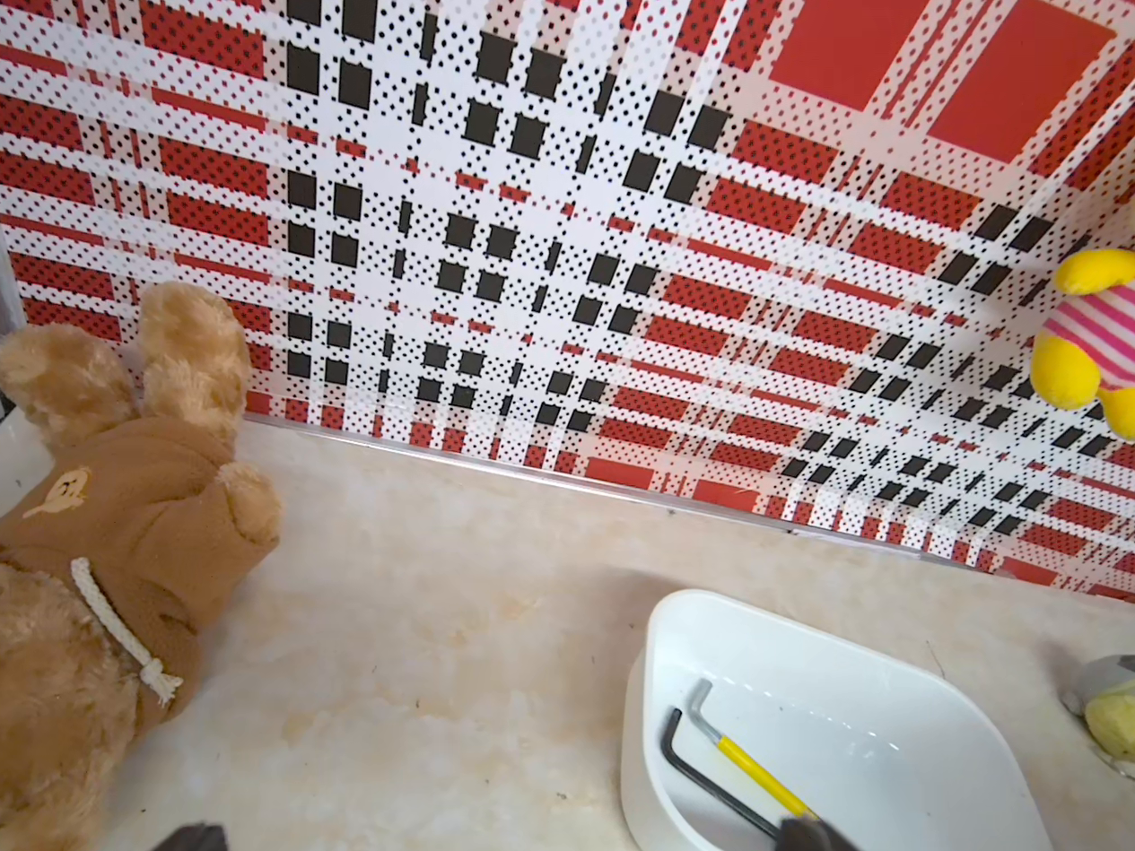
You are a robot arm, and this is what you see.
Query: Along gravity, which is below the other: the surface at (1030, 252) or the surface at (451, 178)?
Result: surface at (451, 178)
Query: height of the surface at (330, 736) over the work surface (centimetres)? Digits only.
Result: 0.0
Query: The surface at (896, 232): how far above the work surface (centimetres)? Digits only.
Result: 25.3
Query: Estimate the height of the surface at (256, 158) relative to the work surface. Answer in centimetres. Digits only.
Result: 18.4
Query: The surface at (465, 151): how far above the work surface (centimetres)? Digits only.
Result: 22.3
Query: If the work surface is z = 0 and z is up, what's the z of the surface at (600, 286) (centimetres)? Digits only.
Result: 16.0
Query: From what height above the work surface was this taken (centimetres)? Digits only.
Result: 34.6
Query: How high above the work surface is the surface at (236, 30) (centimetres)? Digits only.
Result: 24.9
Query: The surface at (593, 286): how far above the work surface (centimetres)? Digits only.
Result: 15.8
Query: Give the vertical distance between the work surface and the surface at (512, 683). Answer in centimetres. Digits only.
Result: 0.0
